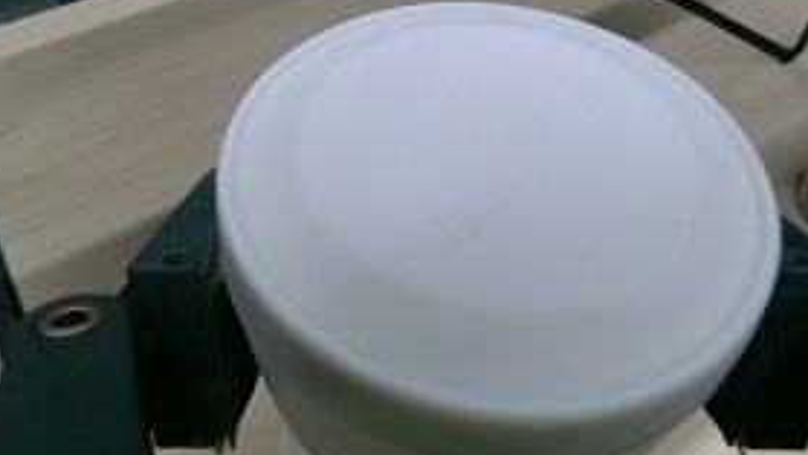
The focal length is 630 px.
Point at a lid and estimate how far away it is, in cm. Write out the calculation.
Position in the image: (499, 213)
Edges: (221, 259), (780, 259)
Size in pixels = 780 - 221 = 559 px
Physical size ≈ 6.0 cm
Distance from the camera = focal length * physical size / size in pixels = 630 * 6.0 / 559 = 6.8 cm
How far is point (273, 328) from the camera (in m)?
0.062
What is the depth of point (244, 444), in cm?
24.0
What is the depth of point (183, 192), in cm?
32.7
